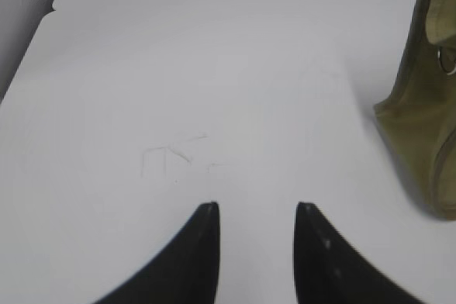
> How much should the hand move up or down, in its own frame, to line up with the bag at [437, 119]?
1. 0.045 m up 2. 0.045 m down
2
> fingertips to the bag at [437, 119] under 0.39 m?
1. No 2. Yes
2
